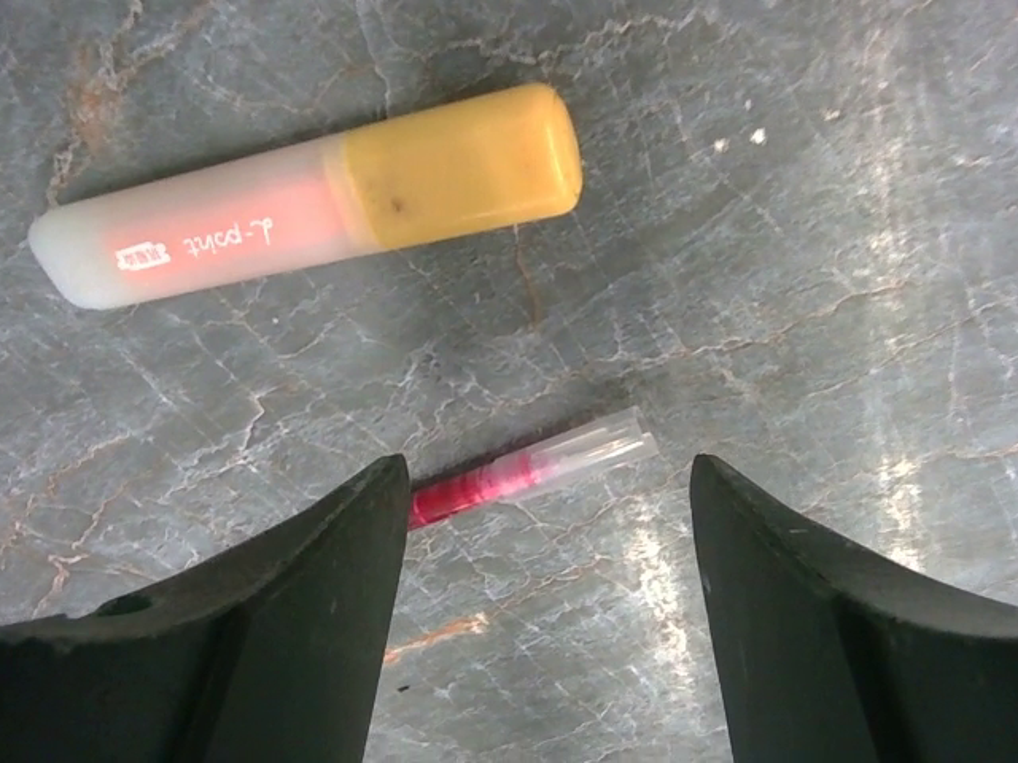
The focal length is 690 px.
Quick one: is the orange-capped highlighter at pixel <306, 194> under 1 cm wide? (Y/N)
N

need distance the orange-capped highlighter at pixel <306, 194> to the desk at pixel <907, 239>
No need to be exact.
12 cm

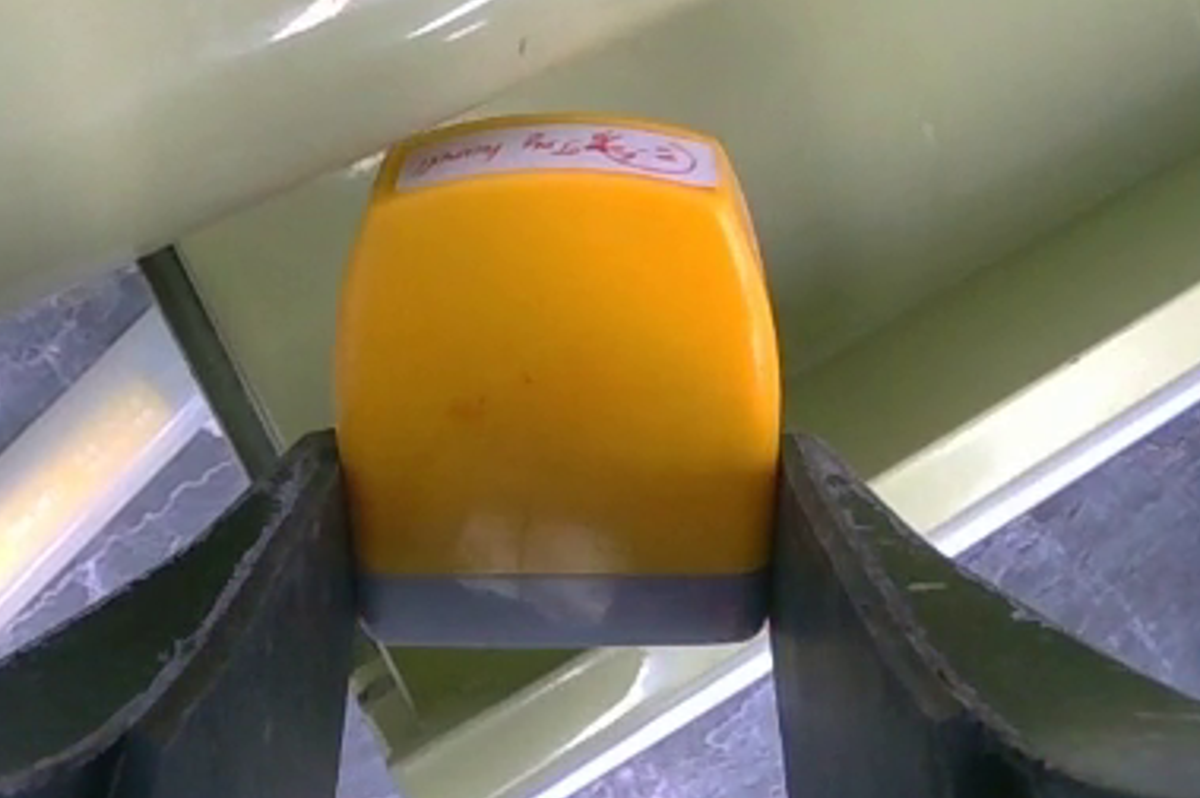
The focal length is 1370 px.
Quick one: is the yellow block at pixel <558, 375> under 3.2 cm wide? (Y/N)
N

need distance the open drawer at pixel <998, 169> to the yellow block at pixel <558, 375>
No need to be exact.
15 cm

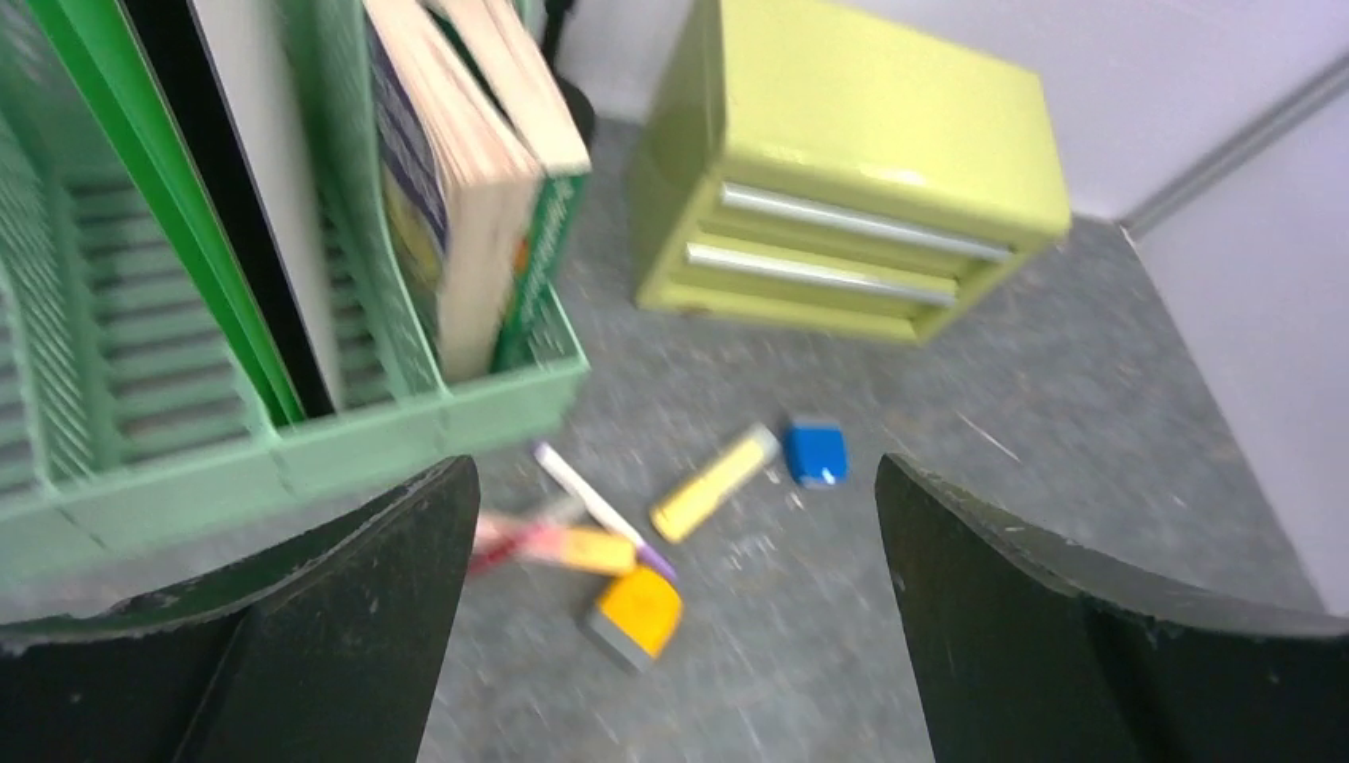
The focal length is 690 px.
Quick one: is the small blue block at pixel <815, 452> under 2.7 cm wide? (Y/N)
N

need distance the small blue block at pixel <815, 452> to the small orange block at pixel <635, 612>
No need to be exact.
18 cm

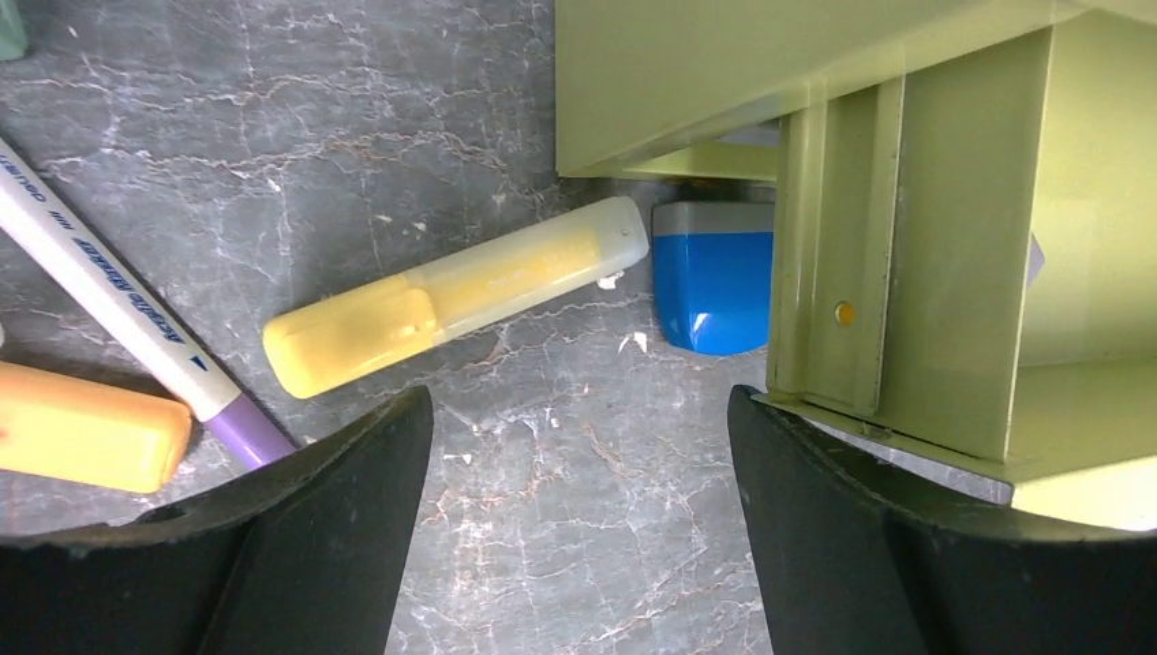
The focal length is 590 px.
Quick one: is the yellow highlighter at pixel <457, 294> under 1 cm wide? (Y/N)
N

